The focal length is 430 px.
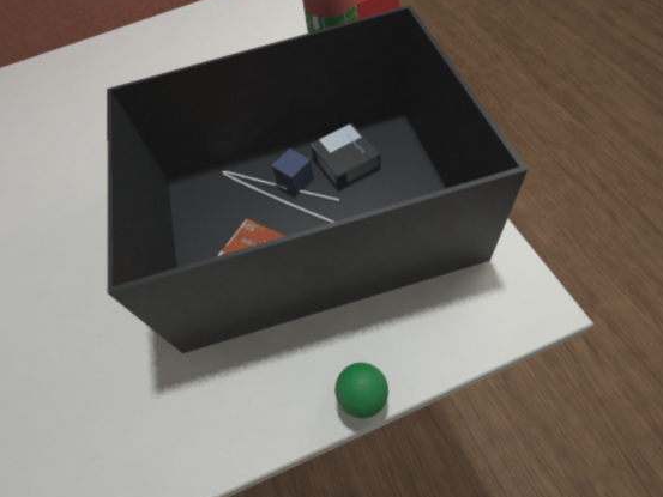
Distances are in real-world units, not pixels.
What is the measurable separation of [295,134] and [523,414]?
111.1 cm

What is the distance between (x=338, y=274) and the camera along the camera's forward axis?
47.3cm

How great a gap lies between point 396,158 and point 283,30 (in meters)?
0.412

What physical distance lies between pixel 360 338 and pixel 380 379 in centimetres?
8.0

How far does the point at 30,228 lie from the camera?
663 mm

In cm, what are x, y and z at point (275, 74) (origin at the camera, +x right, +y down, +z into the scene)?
(-7.6, -23.4, 58.8)

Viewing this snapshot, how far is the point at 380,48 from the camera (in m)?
0.601

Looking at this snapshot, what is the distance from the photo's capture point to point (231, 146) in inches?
26.25

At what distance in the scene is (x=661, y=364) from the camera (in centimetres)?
133.4

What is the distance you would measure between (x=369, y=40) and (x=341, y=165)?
0.169 meters

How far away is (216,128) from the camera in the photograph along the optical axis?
632mm

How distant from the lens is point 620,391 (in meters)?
1.307

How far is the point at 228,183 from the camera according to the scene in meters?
0.663

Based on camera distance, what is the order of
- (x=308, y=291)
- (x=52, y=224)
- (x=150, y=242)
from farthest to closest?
1. (x=52, y=224)
2. (x=150, y=242)
3. (x=308, y=291)

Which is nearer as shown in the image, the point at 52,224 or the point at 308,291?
the point at 308,291

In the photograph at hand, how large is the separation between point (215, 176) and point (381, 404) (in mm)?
427

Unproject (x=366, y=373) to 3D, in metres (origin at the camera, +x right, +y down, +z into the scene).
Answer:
(0.035, 0.127, 0.439)

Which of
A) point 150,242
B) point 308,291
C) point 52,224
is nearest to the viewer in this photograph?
point 308,291

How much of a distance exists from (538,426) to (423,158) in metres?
1.026

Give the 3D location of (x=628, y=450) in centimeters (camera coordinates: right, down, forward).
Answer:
(83.4, 56.9, 122.3)

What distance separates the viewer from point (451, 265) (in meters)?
0.531

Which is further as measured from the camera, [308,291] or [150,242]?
[150,242]
